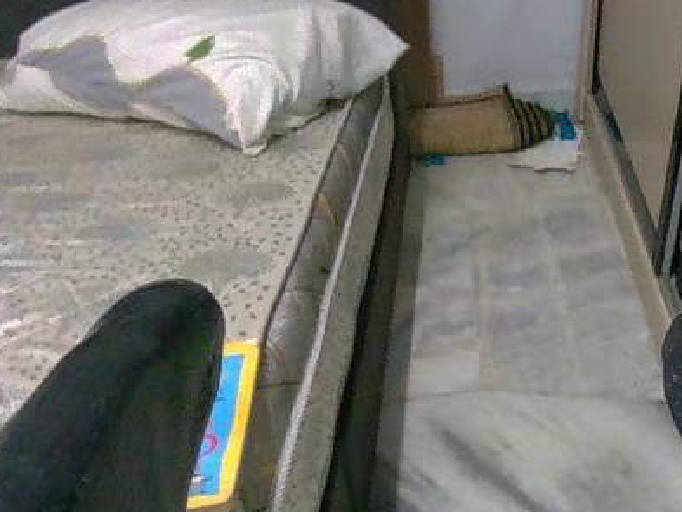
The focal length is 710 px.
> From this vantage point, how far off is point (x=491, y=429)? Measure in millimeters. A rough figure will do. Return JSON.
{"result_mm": 1073}
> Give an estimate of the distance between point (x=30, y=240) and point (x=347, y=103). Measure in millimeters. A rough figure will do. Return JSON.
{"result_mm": 517}
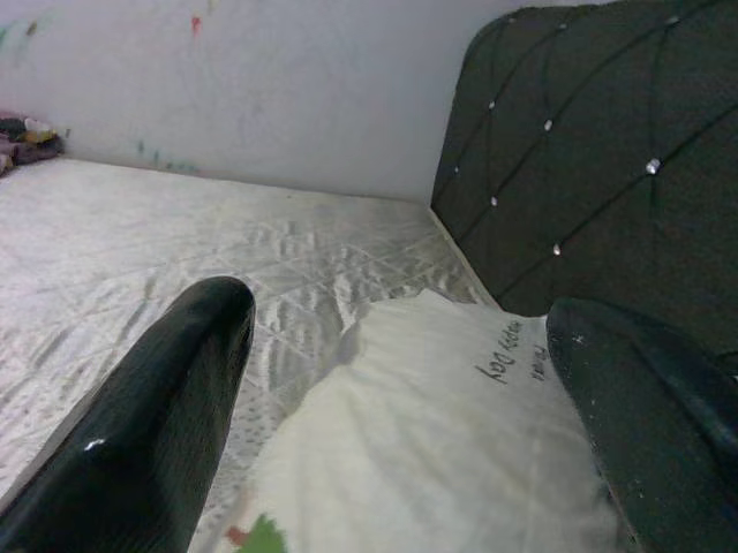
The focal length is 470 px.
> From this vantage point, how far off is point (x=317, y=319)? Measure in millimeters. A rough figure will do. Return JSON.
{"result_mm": 808}
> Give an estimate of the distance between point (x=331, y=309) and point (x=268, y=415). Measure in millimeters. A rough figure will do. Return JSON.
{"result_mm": 279}
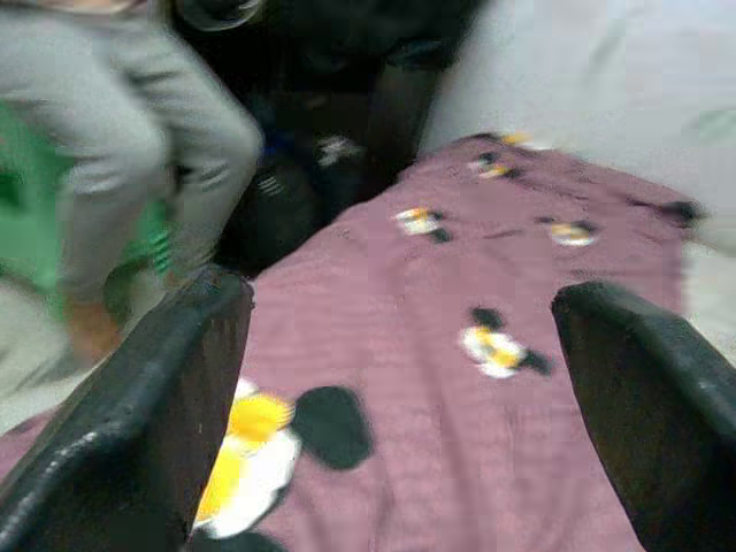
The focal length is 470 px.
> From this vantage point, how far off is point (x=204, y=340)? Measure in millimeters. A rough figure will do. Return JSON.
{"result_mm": 73}
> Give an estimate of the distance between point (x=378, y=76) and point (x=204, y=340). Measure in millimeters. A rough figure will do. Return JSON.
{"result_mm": 1096}
